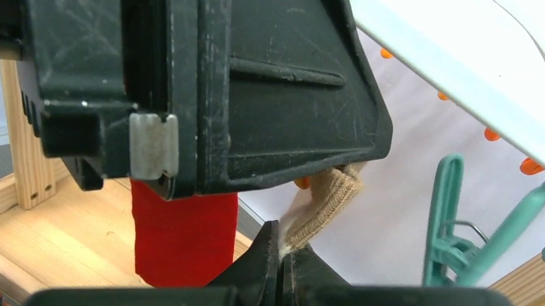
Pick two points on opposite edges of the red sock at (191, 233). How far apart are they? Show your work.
Actual size ≈ 6.9 cm
Endpoints: (136, 233), (235, 233)
Size in pixels = 235 - 136 = 99 px
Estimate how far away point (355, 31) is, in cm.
9.2
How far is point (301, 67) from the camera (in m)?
0.09
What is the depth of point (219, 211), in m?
0.22
